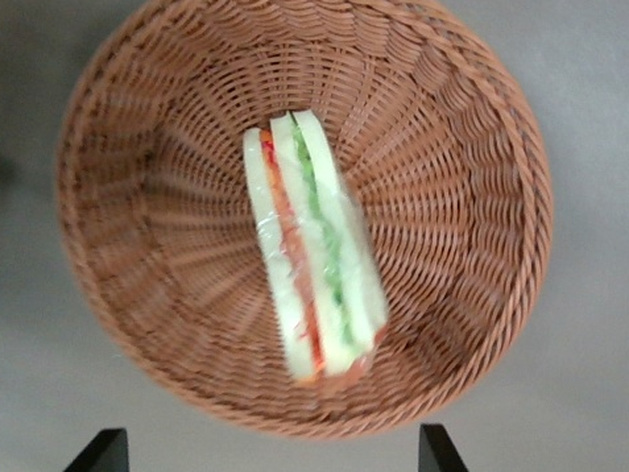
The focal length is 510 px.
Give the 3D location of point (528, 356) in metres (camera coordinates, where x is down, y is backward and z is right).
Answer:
(0.088, -0.363, 0.156)

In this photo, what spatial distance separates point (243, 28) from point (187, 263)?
161 millimetres

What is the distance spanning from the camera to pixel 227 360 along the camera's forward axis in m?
0.37

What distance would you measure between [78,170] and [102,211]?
0.104 feet

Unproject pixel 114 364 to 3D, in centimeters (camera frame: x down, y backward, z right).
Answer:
(10.3, -41.9, -16.0)

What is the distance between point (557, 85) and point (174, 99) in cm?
23.5

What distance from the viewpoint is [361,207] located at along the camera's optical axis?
1.054 ft

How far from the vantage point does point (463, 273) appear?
33.4 centimetres

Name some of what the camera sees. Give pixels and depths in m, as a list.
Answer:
- sandwich (313, 251): 0.262 m
- basket (170, 218): 0.352 m

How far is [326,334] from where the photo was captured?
248 millimetres

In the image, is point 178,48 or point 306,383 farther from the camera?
point 178,48

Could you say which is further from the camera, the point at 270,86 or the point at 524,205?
the point at 270,86

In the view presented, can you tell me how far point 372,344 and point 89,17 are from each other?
267mm

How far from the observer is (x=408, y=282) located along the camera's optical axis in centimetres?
34.1

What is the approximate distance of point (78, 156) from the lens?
0.30m

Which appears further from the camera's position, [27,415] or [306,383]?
[27,415]

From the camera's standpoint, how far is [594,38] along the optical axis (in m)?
0.29

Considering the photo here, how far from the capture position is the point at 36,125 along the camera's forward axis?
0.36 m
